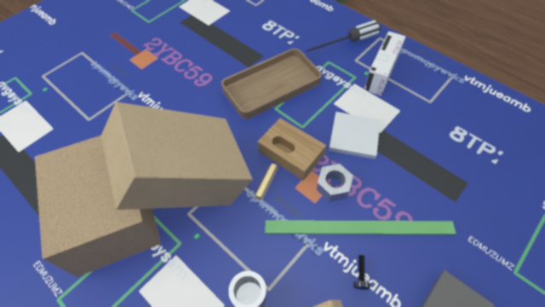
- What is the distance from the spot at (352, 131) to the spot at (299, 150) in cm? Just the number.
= 7.2
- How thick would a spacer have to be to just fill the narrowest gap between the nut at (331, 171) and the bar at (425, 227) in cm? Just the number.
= 2.1
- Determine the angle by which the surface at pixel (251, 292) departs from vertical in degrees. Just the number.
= 90
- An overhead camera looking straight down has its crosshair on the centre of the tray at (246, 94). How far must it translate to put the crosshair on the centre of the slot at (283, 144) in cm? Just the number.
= 10.4
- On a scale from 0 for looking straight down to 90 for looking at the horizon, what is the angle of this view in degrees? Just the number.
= 33
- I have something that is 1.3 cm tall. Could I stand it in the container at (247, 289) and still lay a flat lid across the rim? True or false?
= True.
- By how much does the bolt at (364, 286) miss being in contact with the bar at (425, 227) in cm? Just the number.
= 2.2
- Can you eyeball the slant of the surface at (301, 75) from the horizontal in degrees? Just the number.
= 0
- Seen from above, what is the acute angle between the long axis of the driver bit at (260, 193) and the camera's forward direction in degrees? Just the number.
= 25
